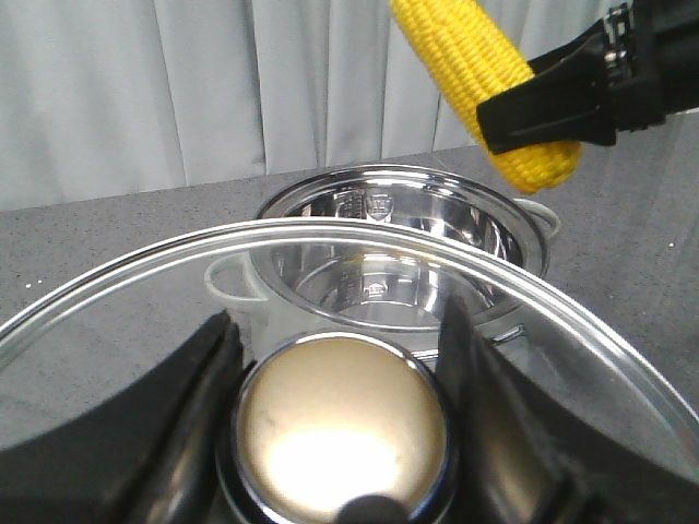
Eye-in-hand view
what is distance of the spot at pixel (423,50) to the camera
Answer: 32.5 cm
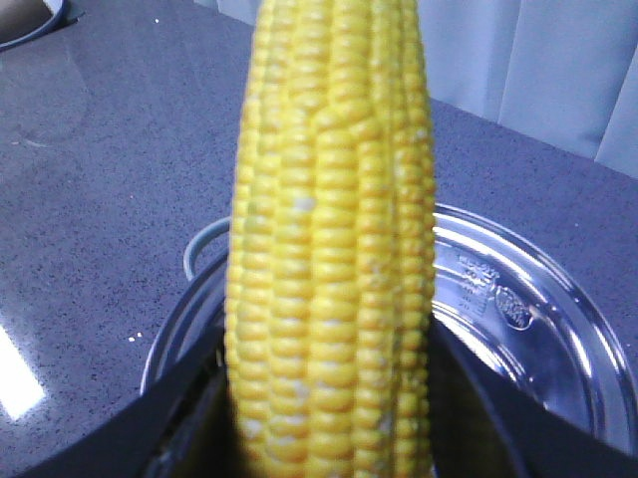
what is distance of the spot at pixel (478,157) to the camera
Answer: 55.6 cm
